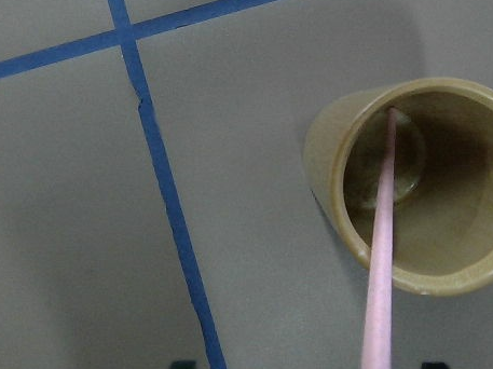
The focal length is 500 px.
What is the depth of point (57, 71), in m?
0.316
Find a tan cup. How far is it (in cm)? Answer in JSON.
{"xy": [475, 243], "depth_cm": 20.7}
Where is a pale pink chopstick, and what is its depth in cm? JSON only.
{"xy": [377, 323], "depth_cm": 15.3}
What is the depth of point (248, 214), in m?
0.318
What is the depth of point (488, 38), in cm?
31.7
